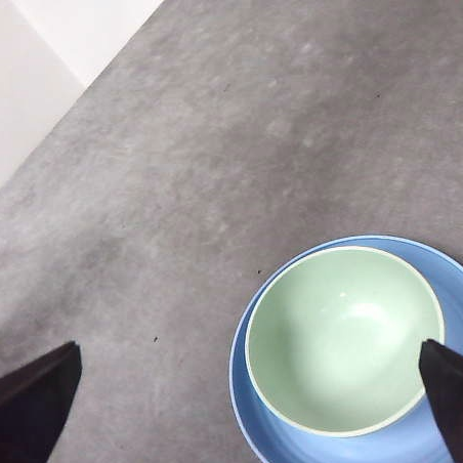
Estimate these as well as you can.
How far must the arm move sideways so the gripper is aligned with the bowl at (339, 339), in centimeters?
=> Right by 7.1 cm
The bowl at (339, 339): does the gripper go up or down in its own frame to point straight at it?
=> Down
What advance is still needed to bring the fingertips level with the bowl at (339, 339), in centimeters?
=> Around 21.1 cm
